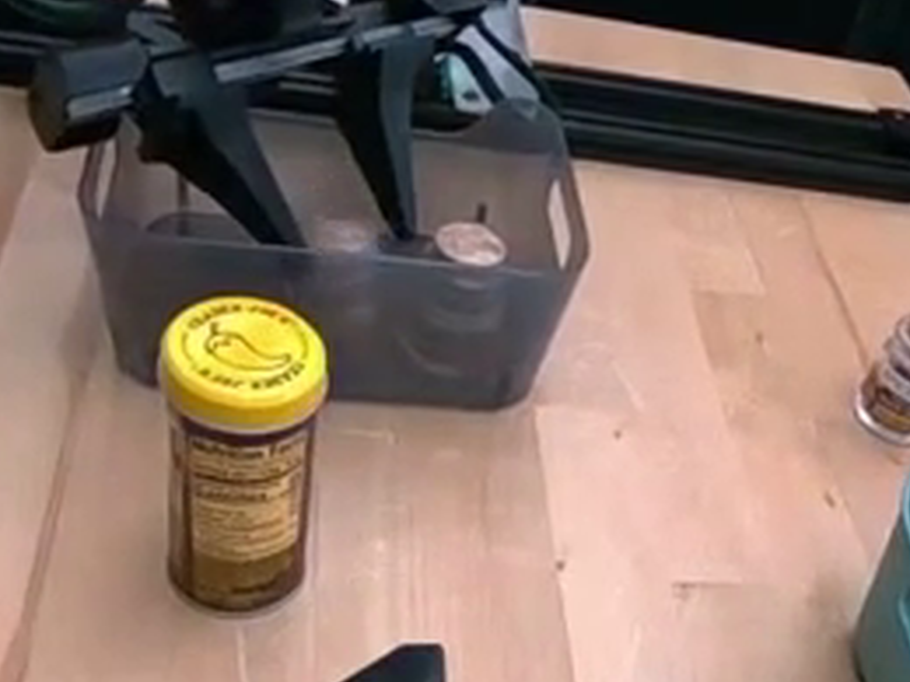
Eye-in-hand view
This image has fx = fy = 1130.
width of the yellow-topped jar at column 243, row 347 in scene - 4.1 cm
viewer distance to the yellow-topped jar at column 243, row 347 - 33.8 cm
